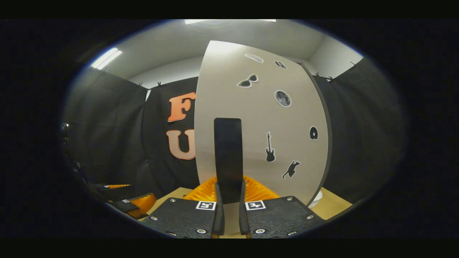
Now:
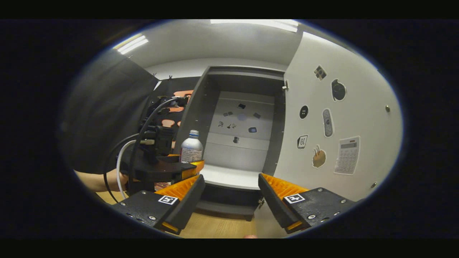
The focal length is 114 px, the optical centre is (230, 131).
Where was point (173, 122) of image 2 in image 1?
[178, 132]
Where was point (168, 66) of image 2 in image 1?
[154, 72]
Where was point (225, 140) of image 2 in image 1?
hidden
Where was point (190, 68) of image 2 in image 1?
[181, 70]
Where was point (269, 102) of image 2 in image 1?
hidden
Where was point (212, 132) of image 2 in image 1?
hidden
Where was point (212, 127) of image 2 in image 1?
hidden
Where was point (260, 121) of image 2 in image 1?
hidden
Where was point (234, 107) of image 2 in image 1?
hidden
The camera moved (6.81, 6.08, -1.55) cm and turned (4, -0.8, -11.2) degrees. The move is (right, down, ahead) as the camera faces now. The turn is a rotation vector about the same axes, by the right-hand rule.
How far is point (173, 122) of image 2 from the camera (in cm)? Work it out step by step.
In image 1: (178, 132)
Lens distortion: too large to triangulate
Depth by eye ≈ 89.8 cm
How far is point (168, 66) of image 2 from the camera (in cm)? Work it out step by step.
In image 1: (154, 72)
Lens distortion: too large to triangulate
Depth by eye ≈ 161.5 cm
